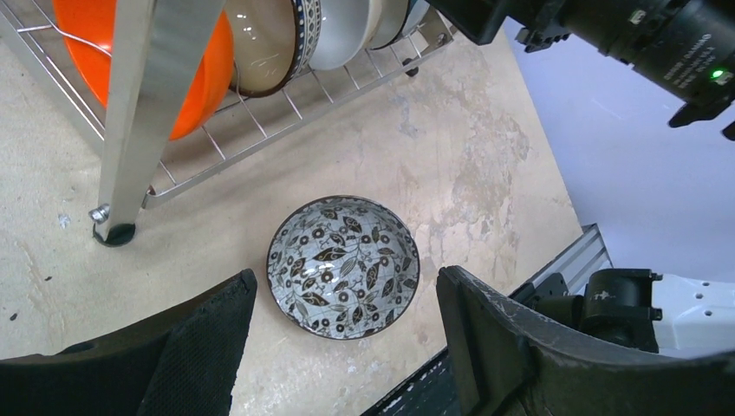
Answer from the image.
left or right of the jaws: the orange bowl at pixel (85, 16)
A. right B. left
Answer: B
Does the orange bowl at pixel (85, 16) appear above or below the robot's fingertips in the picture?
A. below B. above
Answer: B
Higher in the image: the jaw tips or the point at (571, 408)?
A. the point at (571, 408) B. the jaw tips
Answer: B
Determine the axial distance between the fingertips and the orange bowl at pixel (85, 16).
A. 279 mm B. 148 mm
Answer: B
